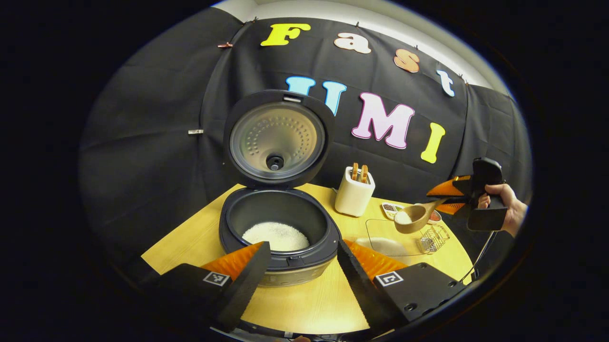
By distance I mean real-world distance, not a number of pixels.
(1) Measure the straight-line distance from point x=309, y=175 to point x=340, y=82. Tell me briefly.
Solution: ~26.4 inches
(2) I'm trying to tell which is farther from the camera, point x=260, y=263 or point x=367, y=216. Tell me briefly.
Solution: Point x=367, y=216 is the farther one.
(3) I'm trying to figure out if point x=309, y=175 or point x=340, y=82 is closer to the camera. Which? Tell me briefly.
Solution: It's point x=309, y=175.
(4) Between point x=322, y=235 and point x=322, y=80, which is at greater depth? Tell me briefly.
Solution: Point x=322, y=80 is further.
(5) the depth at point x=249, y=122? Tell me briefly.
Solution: It's about 10.1 inches away.
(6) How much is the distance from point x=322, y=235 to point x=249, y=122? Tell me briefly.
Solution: About 11.2 inches, straight-line.
